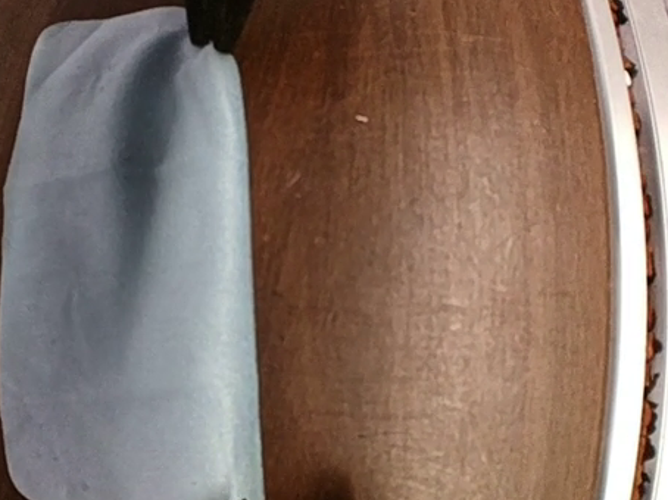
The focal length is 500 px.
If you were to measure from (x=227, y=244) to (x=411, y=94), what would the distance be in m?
0.07

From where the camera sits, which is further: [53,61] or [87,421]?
[53,61]

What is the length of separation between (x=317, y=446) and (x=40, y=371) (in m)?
0.07

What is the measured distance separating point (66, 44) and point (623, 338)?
186mm

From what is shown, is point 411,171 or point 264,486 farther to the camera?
point 411,171

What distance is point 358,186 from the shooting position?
12.5 cm

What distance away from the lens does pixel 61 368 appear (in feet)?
0.35

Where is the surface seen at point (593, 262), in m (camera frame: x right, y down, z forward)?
(0.072, 0.003, 0.125)

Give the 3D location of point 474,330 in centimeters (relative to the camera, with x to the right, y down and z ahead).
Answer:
(3.5, 2.0, 11.8)

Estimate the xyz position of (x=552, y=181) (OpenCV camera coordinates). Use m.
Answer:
(0.061, -0.019, 0.130)

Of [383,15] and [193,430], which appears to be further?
[383,15]

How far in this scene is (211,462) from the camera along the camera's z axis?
0.10 meters

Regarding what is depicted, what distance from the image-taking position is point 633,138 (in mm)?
136

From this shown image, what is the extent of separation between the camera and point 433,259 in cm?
12.2

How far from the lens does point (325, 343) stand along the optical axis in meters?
0.12

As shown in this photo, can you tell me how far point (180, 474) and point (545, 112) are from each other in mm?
139

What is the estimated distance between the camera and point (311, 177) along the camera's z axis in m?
0.12

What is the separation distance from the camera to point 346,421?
0.365ft

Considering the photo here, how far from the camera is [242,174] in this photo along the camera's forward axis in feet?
0.40

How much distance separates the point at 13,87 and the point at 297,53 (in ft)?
0.29

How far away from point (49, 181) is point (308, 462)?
10.0cm
